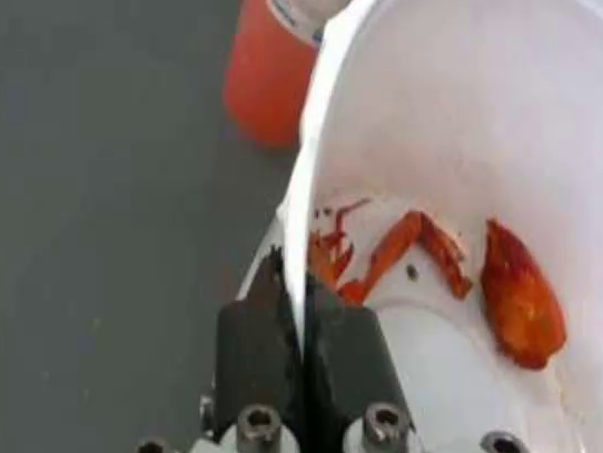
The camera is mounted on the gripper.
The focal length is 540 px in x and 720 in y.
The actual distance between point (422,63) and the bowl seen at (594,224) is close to 92 millimetres.
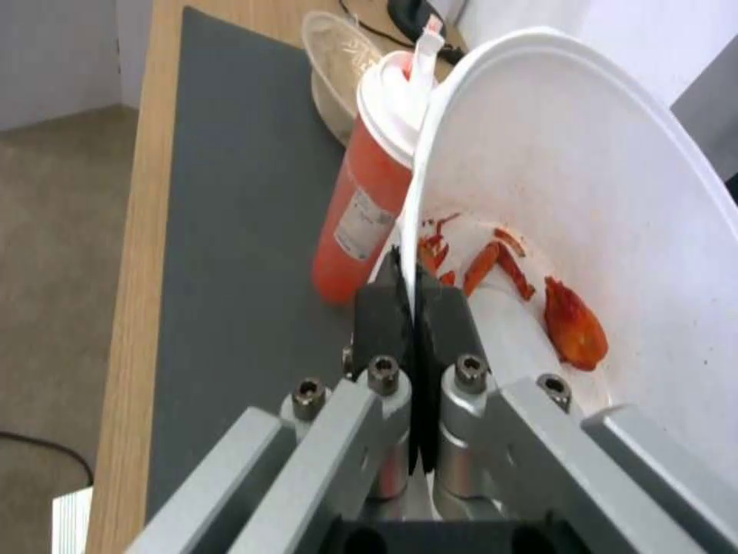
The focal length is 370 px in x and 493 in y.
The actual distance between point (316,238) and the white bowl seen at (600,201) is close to 313 millimetres.
